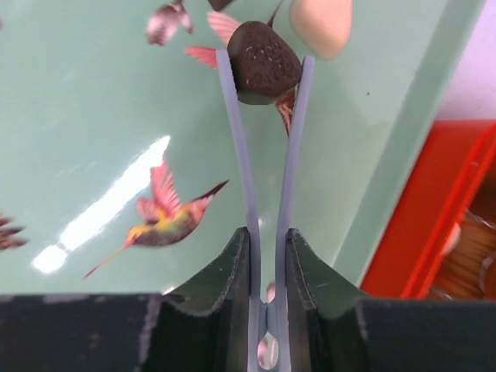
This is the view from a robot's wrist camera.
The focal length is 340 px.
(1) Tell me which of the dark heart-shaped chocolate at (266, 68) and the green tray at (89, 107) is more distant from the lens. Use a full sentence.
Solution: Between the dark heart-shaped chocolate at (266, 68) and the green tray at (89, 107), the more distant from the lens is the green tray.
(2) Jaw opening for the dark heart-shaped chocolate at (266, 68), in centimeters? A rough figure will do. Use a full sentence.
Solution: In reality, the dark heart-shaped chocolate at (266, 68) is 3 centimetres wide.
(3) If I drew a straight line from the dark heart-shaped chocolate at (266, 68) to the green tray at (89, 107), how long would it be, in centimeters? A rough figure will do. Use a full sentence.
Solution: Taking depth into account, the dark heart-shaped chocolate at (266, 68) and the green tray at (89, 107) are 9 centimetres apart.
